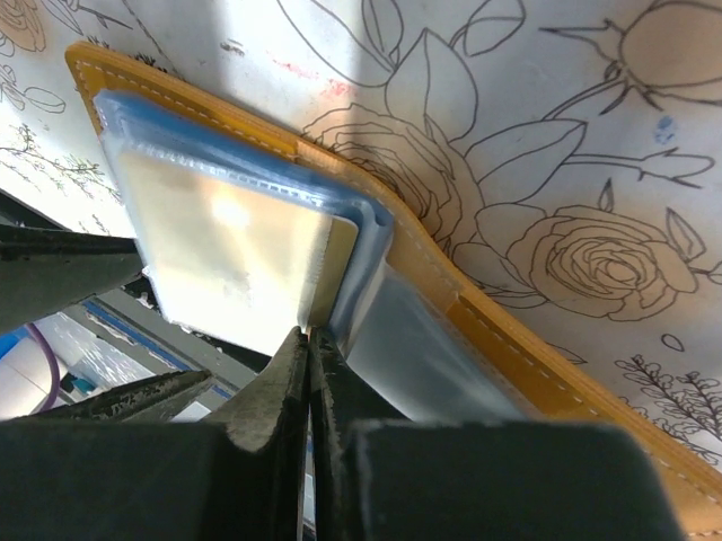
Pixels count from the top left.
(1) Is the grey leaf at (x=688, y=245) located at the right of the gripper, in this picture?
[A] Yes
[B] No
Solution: [A] Yes
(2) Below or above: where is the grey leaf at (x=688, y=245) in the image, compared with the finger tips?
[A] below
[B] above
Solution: [B] above
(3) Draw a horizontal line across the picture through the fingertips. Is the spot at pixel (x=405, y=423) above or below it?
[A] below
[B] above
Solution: [A] below
